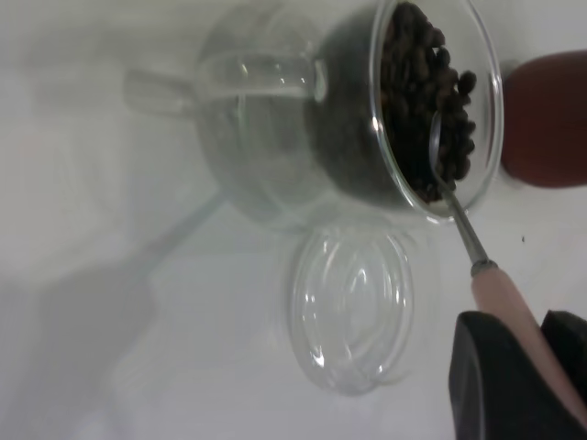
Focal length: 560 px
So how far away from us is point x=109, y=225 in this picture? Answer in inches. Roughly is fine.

8

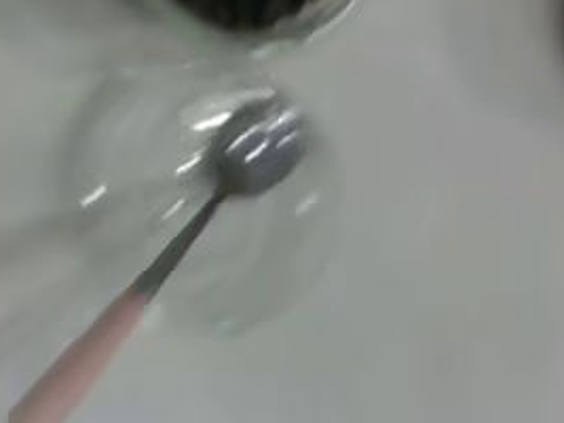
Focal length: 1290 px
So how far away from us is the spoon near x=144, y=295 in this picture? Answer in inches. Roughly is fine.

15

